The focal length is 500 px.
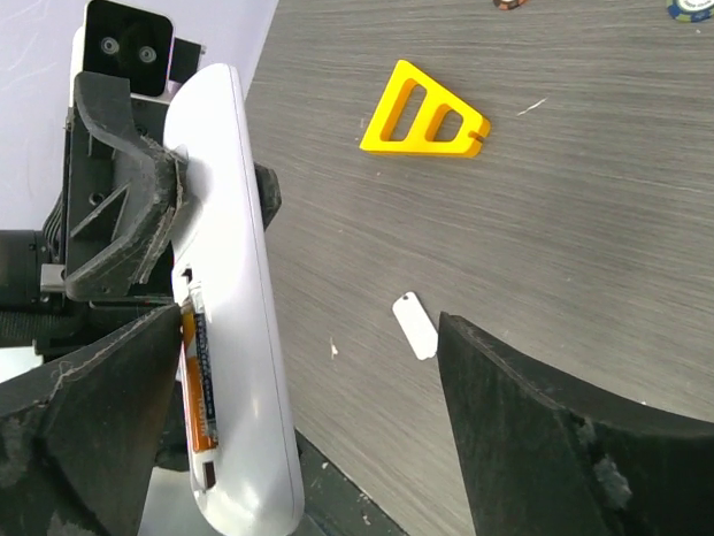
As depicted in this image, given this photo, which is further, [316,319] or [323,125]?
[323,125]

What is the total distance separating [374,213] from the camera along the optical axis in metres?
0.512

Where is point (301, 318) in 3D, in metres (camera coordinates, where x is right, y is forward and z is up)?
(-0.063, 0.558, -0.056)

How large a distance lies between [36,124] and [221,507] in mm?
635

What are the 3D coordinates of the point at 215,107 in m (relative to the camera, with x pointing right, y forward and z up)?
(-0.043, 0.149, 0.049)

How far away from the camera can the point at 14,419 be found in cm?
6.6

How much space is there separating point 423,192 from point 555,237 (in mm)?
132

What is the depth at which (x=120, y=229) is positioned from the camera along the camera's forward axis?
0.173m

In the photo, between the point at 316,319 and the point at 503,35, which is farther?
the point at 316,319

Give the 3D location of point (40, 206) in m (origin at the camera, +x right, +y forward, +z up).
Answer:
(-0.416, 0.619, 0.081)

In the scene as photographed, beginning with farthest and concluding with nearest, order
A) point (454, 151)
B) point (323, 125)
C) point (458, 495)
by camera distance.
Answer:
point (323, 125)
point (454, 151)
point (458, 495)

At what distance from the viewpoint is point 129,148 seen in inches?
6.20

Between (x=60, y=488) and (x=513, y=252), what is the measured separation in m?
0.379

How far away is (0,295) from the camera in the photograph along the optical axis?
0.242 meters

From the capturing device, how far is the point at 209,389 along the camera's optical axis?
0.128 metres

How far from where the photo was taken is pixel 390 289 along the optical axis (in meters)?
0.485

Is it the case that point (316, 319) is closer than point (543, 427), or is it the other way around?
point (543, 427)

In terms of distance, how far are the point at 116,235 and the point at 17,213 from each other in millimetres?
552

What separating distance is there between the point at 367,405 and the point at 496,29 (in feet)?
1.198

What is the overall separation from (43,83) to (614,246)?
63.6 centimetres

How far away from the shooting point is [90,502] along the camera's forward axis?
88 mm

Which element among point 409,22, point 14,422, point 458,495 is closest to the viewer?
point 14,422

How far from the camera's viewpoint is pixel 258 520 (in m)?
0.115
